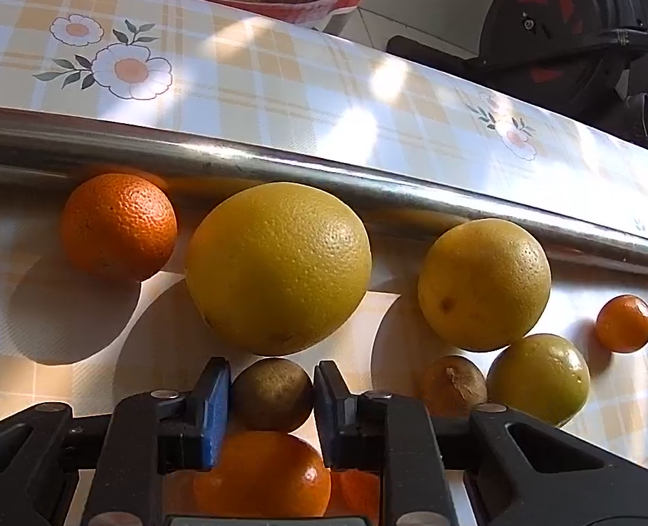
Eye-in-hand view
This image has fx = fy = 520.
Please determine how far apart the spot at (604, 421) and the spot at (504, 196) are. [millimetres] 149
Find which of the spot at (361, 122) and the spot at (115, 192) lies farther from the camera. spot at (361, 122)
What's the range from the camera to the spot at (604, 421)? [millimetres] 260
does the spot at (642, 321) exceed 100mm in distance from the camera
Return a boolean. True
From the camera, how far is the spot at (504, 196)? [millimetres] 310
Find the distance between the spot at (54, 147) and the camera. [millimetres] 153
What is the depth value of the spot at (606, 90)? [millimetres] 965
Calculate the distance from the spot at (115, 192) to the spot at (606, 90). [millimetres] 1116
